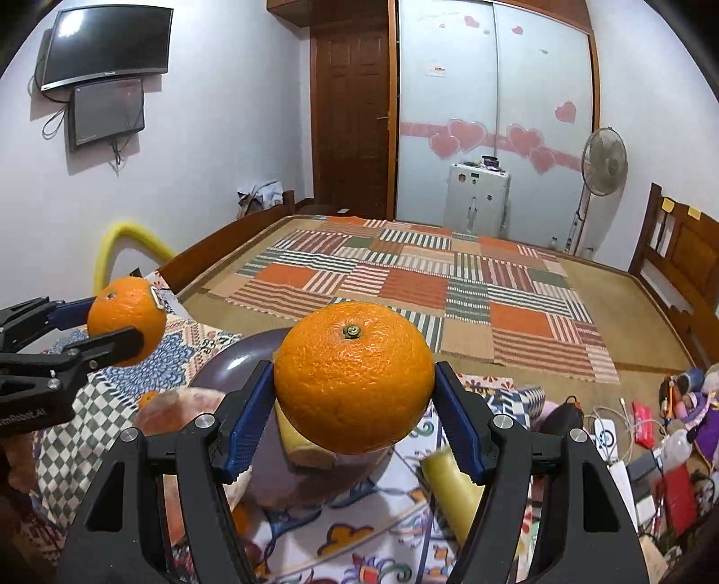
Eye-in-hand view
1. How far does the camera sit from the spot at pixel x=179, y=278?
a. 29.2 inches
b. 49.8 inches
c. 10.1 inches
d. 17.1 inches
a
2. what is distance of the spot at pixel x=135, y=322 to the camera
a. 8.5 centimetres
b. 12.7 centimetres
b
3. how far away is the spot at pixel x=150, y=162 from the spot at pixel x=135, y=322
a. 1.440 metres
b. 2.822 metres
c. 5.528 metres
a
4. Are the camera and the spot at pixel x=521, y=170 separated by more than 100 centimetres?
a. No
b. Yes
b
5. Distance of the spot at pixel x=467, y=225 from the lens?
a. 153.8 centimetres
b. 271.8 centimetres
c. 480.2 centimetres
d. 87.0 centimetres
a
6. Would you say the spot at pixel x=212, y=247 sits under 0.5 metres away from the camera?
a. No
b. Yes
a
